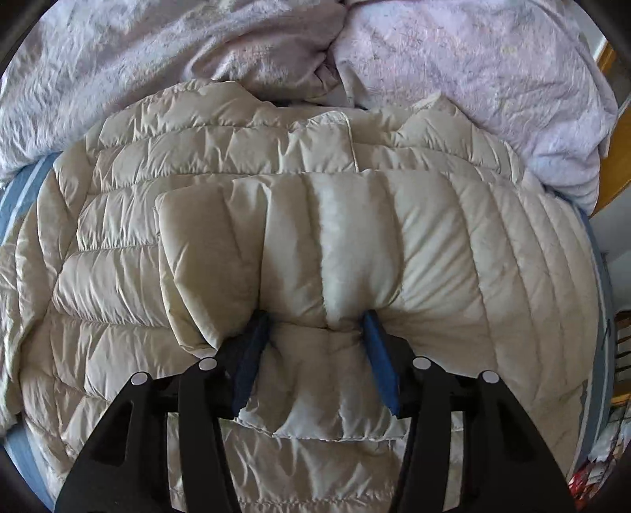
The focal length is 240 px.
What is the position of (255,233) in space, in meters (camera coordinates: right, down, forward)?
(-0.025, -0.010, 0.104)

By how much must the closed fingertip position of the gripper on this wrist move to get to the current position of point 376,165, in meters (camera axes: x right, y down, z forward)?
(0.036, -0.091, 0.006)

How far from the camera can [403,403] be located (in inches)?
2.38

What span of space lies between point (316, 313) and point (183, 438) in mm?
77

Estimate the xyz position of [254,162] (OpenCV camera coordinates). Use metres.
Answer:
(-0.032, -0.052, 0.124)

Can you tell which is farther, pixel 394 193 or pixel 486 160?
pixel 486 160

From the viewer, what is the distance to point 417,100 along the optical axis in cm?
18.3

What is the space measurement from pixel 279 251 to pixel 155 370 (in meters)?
0.075

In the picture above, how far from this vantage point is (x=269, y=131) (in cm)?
13.4

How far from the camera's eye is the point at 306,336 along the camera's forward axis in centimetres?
10.4

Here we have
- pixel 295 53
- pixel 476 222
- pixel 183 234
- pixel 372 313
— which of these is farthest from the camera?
pixel 295 53

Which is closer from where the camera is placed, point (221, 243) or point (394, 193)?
point (221, 243)

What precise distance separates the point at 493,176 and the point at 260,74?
217mm

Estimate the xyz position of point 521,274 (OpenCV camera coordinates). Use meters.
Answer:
(0.142, 0.012, 0.120)

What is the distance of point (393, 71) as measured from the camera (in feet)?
0.542

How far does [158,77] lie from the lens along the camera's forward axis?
13.4cm

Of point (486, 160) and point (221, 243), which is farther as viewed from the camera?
point (486, 160)

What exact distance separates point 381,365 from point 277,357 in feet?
0.143

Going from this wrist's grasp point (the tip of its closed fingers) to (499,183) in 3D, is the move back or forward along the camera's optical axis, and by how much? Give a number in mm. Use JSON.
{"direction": "forward", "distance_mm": 29}

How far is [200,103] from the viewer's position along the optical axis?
129 millimetres

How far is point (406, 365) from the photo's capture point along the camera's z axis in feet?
0.240

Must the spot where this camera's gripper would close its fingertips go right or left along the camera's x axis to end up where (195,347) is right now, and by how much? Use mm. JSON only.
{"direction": "left", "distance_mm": 49}

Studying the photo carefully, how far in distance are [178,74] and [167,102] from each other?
0.047 m

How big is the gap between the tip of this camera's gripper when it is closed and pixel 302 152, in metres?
0.097

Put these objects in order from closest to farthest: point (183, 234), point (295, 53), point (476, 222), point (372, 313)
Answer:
point (183, 234) < point (372, 313) < point (476, 222) < point (295, 53)

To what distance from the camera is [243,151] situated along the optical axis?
0.410 ft

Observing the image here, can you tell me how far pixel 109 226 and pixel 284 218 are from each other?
0.100 meters
